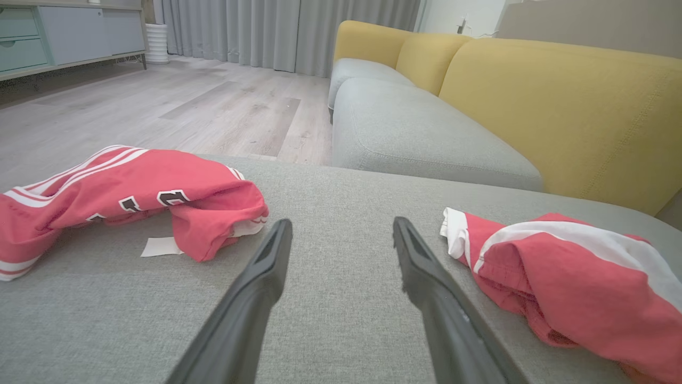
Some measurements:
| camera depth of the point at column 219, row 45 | 3.2 metres |
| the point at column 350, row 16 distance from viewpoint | 3.1 metres |
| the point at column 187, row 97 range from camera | 1.8 metres |
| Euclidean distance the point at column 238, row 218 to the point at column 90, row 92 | 2.2 metres |
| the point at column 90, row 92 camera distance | 1.6 metres |
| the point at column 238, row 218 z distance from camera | 0.2 metres |
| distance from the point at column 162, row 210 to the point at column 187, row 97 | 1.9 metres |
